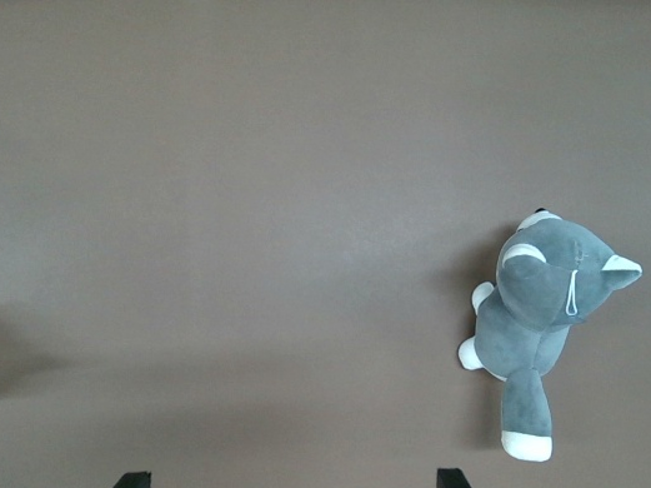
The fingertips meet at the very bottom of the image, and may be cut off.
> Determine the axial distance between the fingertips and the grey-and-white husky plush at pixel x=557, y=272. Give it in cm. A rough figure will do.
Roughly 32 centimeters ahead of the tips.
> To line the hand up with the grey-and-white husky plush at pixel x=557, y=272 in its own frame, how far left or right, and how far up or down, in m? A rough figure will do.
It's 0.24 meters right and 0.05 meters up.
